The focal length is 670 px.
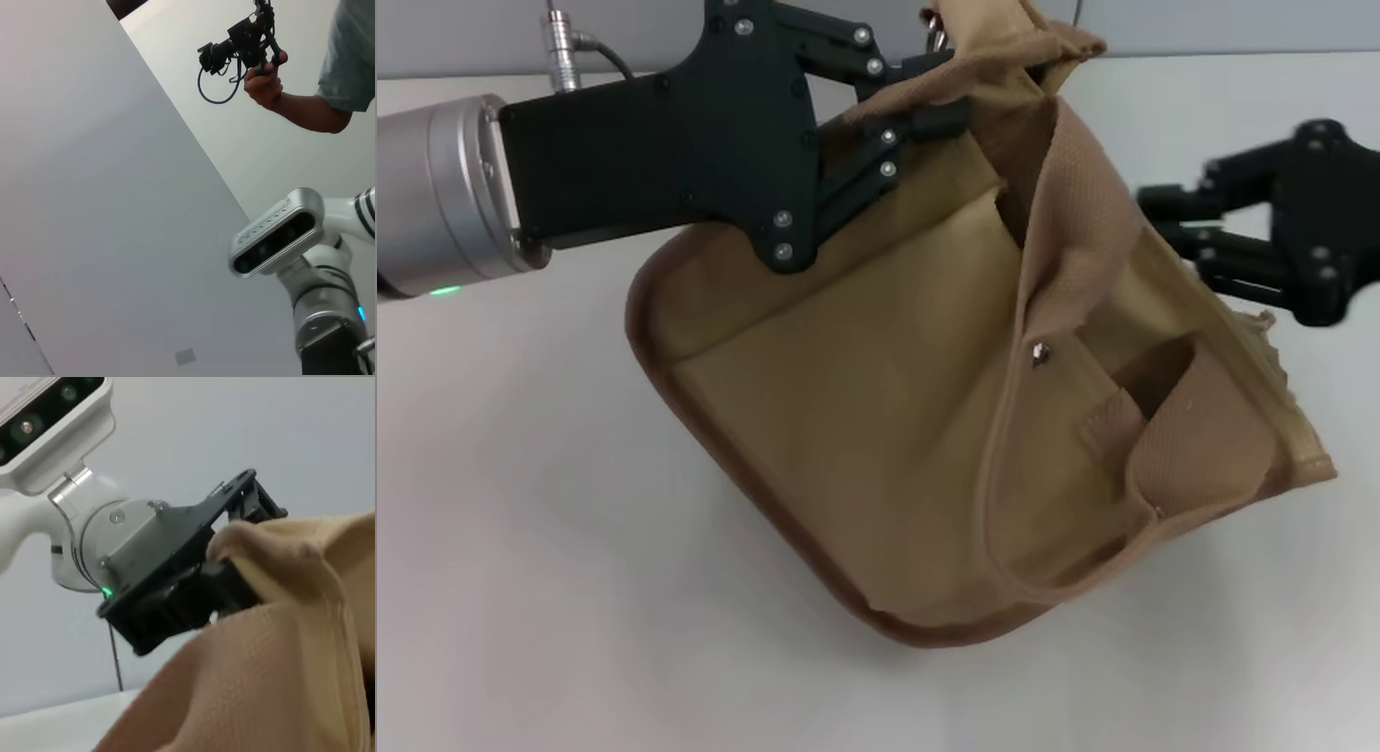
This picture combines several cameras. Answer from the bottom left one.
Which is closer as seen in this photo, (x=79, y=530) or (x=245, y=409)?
(x=79, y=530)

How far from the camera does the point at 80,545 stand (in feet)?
1.267

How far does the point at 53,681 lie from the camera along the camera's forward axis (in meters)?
0.877

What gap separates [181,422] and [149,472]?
0.246 feet

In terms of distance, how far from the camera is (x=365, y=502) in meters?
0.938

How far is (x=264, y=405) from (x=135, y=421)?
16.8 centimetres

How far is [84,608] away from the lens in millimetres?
867

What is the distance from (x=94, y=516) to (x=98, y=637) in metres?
0.511

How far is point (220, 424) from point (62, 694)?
1.316 ft

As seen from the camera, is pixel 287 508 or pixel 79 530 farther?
pixel 287 508

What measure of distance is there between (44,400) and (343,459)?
0.637 metres

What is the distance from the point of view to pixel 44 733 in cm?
80.9

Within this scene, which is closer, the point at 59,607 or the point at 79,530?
the point at 79,530

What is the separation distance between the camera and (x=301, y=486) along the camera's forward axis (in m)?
0.914

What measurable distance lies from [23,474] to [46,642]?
51.8 centimetres

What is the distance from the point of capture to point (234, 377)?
0.867m

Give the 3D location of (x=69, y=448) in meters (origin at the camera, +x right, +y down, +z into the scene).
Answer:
(-0.063, -0.062, 0.378)

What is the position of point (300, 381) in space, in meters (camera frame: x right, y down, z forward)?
(0.148, -0.239, 0.887)

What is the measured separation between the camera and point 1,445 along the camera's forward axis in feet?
1.181

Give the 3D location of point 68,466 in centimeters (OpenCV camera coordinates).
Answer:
(-6.6, -5.4, 38.8)

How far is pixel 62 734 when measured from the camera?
800 millimetres
